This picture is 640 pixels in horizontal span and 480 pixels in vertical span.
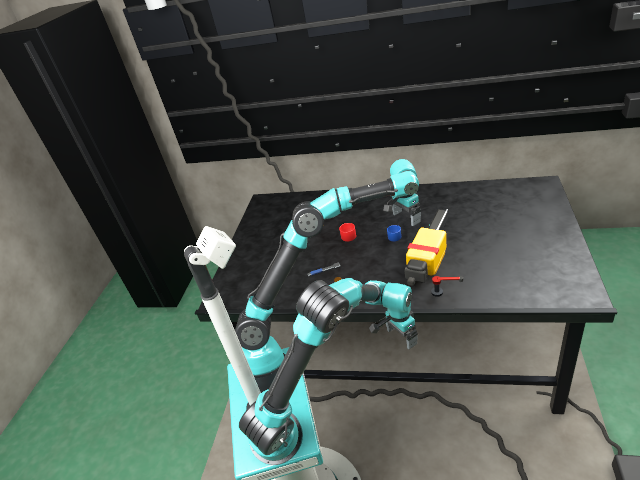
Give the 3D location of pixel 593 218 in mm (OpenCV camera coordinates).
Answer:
(1901, -149, 3356)

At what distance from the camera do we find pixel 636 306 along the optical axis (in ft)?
9.255

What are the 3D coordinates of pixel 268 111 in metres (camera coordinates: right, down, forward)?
(-0.341, -0.851, 3.196)

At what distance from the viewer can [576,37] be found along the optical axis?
2.630 metres

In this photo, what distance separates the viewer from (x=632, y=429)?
2.274 meters

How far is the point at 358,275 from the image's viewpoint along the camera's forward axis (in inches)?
90.04

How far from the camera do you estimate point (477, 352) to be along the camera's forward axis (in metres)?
2.749

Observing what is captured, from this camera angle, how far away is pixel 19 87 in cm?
256.2

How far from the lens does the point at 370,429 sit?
8.177ft

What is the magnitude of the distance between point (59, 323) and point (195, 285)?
0.953 meters

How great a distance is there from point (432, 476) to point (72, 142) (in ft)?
8.477

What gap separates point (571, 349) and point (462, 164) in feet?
5.034

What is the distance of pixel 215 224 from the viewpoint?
3.945 meters

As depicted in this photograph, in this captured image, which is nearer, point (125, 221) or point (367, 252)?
point (367, 252)

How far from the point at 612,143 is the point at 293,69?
80.17 inches

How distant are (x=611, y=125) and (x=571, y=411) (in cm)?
169.5

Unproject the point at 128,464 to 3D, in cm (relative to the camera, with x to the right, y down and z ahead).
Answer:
(-102.6, 120.3, 258.7)

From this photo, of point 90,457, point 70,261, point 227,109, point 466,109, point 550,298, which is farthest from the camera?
point 70,261

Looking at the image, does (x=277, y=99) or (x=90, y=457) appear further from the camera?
(x=277, y=99)

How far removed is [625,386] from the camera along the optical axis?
244.7cm

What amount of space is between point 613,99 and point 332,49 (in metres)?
1.662

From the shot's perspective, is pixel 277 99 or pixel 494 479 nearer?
pixel 494 479

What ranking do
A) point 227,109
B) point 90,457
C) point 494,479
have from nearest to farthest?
point 494,479, point 90,457, point 227,109
